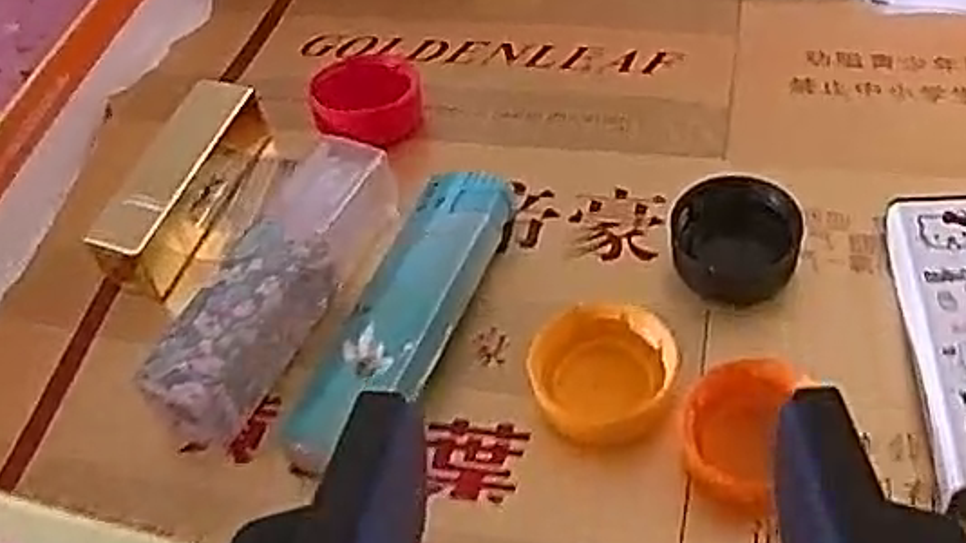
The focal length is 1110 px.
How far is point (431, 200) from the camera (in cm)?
26.1
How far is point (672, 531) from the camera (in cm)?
21.0
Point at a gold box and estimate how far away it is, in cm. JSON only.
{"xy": [178, 189], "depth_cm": 26.1}
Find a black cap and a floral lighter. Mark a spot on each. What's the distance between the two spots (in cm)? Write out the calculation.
Black cap: at (738, 238), depth ≈ 25.5 cm
Floral lighter: at (402, 324), depth ≈ 23.4 cm
Gap across the image ≈ 7.6 cm
Depth gap = 25.5 − 23.4 = 2.1 cm
Straight-line distance = √(gap across the image² + depth gap²) = √(7.6² + 2.1²) = 7.9 cm
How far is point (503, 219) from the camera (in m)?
0.262
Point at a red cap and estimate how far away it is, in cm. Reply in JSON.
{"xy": [368, 102], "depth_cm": 30.4}
